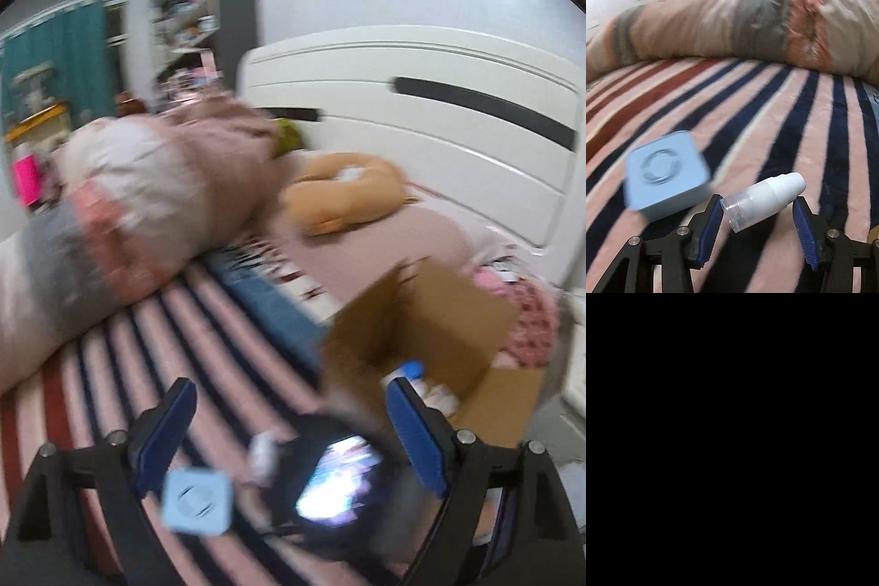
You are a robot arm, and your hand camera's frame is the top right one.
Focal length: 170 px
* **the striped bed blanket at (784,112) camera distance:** 25.7 centimeters
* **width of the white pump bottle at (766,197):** 2.4 centimeters
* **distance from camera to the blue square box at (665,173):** 13.9 centimeters
